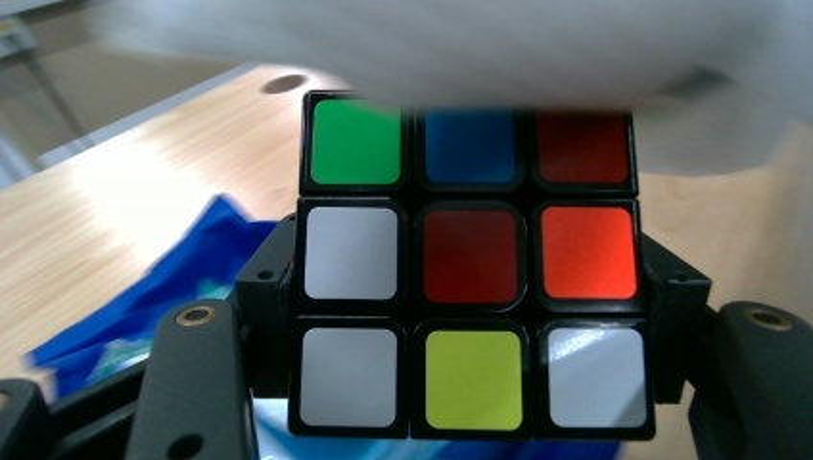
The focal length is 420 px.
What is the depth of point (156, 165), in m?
0.343
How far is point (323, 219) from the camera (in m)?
0.074
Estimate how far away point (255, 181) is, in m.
0.300
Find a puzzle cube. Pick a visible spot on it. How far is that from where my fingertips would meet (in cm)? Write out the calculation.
Where the fingertips would meet: at (444, 253), depth ≈ 11.2 cm
Puzzle cube: at (470, 263), depth ≈ 7.2 cm
Forward = object depth - fingertip depth = 7.2 - 11.2 = -4.0 cm
Right of the fingertips ≈ 0.1 cm
Down from the fingertips ≈ -0.1 cm
Distance = √(forward² + right² + down²) = √((-4.0)² + 0.1² + (-0.1)²) = 4.0 cm
